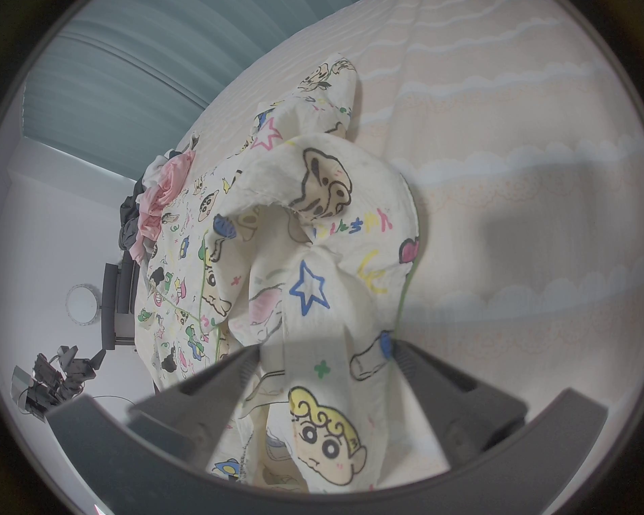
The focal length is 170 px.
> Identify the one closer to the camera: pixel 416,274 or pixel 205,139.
pixel 416,274
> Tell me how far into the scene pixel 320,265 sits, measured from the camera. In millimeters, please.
92
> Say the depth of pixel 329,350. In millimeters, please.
75
